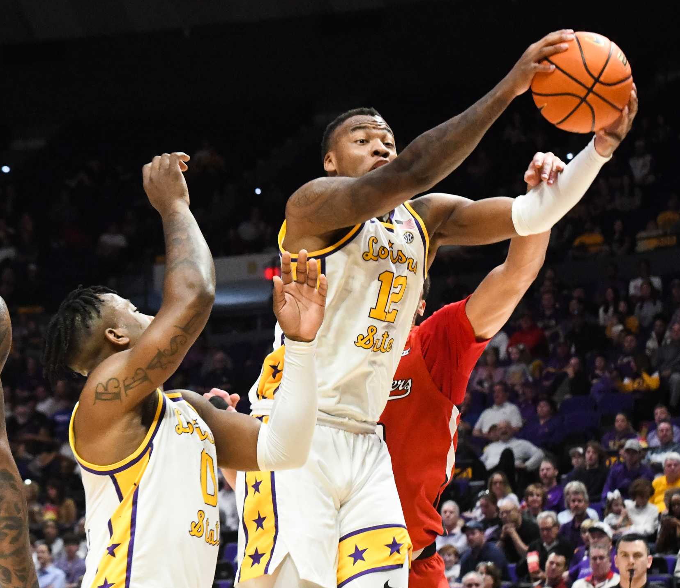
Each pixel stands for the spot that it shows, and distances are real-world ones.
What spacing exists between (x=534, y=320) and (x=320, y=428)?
38.6 ft

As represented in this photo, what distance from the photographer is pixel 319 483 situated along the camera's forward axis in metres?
4.27

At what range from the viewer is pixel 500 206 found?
4.61m

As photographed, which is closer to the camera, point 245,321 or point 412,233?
point 412,233

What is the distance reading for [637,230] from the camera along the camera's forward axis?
54.6 feet

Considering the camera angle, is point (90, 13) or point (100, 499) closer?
point (100, 499)

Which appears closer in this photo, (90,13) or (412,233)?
(412,233)

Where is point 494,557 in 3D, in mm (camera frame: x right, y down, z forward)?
(1405, 2403, 10924)

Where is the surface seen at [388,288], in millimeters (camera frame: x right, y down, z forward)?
(180, -22, 4488)

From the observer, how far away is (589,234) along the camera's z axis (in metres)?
17.0

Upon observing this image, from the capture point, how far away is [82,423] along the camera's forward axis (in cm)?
359

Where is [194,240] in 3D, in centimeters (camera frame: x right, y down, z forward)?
(-48, -18, 398)

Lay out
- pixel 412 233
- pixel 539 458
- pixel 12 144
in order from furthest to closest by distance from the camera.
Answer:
pixel 12 144, pixel 539 458, pixel 412 233

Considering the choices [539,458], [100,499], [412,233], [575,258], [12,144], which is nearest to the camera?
[100,499]

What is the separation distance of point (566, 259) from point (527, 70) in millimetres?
12930

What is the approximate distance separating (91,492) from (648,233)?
13.8 meters

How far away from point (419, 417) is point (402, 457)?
0.61ft

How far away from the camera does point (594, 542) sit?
9.51 metres

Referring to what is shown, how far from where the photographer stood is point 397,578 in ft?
13.7

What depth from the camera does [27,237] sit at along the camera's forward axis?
67.4 feet

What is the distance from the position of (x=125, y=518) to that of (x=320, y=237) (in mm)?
1439

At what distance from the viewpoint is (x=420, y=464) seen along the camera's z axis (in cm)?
504

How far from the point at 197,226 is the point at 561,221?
45.9ft
